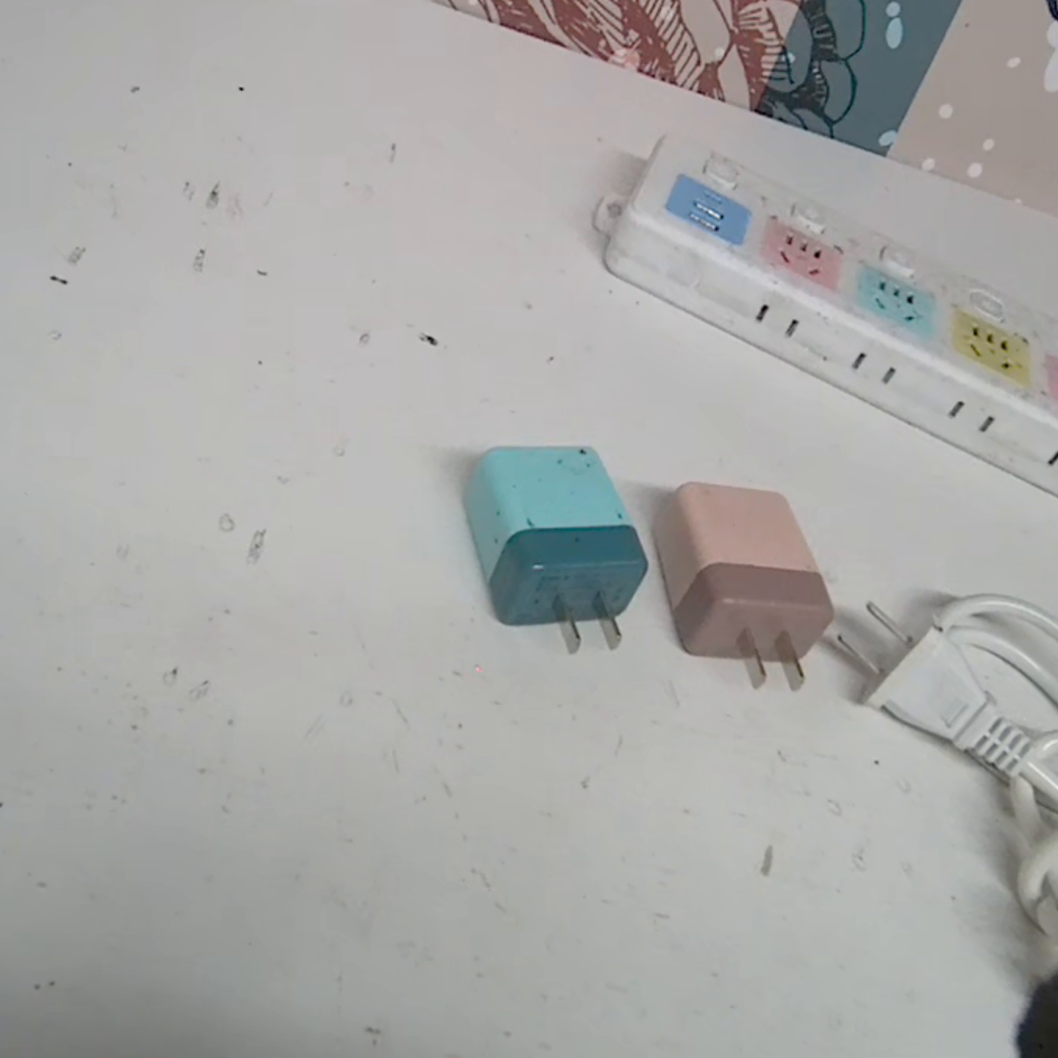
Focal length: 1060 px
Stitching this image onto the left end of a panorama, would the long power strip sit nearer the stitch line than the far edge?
Yes
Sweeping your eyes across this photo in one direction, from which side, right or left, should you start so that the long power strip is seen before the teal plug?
Right
